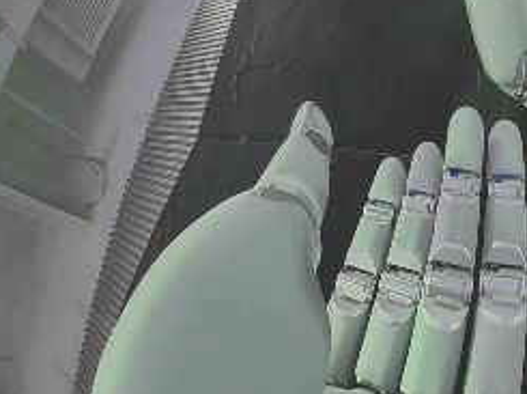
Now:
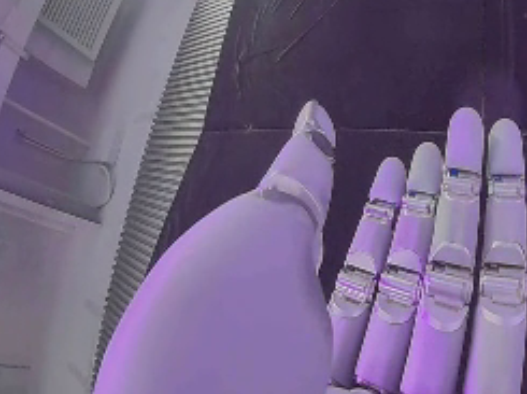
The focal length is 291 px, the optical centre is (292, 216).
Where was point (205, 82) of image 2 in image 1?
[202, 89]
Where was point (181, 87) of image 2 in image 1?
[179, 91]
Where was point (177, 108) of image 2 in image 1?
[173, 112]
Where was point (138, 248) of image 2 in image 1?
[127, 250]
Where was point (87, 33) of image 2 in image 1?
[87, 28]
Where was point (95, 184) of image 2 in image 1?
[87, 180]
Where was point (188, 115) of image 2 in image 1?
[183, 120]
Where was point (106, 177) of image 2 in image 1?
[98, 175]
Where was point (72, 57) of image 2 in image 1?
[70, 50]
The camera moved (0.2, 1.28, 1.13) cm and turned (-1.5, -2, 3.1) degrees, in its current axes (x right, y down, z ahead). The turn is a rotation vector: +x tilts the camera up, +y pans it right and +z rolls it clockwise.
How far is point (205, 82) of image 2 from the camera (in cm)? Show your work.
Same point in image 1: (202, 89)
Lens distortion: too large to triangulate
Depth ≈ 132.4 cm
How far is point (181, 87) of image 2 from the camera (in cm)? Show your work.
Same point in image 1: (179, 91)
Lens distortion: too large to triangulate
Depth ≈ 145.4 cm
